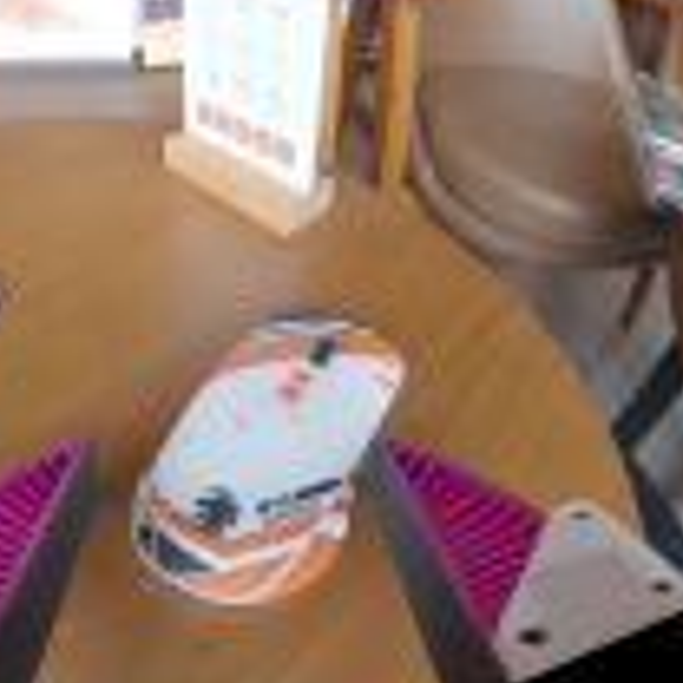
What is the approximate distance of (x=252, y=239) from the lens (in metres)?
0.298

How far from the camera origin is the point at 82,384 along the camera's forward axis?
219 millimetres

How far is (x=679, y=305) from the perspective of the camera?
0.365 meters

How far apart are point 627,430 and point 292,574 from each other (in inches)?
25.09

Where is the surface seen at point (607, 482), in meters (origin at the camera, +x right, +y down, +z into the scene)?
(0.117, 0.065, 0.225)

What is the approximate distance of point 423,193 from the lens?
67.5 centimetres

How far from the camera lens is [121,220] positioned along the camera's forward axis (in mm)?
293

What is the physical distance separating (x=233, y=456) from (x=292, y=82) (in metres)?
0.186

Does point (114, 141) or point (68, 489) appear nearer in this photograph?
point (68, 489)

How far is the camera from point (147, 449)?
206 mm

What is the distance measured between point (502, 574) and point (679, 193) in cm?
39.0

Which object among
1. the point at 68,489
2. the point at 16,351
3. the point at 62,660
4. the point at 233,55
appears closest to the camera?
the point at 68,489

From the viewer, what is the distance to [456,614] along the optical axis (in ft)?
0.307

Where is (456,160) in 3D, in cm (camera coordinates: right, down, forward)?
(13.3, -19.5, 61.2)

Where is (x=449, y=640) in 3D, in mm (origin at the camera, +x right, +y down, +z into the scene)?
(22, 56, 94)

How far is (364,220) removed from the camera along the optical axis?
323 millimetres

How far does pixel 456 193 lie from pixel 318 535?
530 millimetres

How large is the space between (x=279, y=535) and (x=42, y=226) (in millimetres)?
219

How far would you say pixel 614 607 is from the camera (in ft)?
0.265

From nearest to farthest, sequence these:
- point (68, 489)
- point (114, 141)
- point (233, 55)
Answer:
point (68, 489), point (233, 55), point (114, 141)

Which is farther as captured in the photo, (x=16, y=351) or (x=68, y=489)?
(x=16, y=351)

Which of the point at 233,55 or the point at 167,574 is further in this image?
the point at 233,55

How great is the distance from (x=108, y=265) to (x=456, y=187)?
1.495ft
